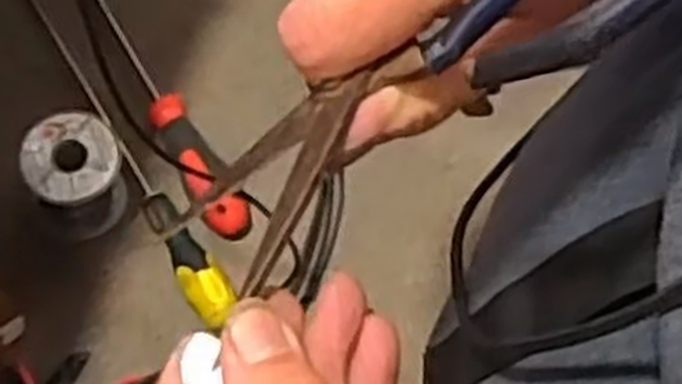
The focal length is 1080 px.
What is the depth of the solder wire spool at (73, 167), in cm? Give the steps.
Edges: (73, 110), (74, 241)
Actual size ≈ 8.2 cm
Size in pixels = √((74 - 73)² + (241 - 110)²) = 131 px
Depth = focal length · actual size / size in pixels = 1080 · 8.2 / 131 = 67.6 cm
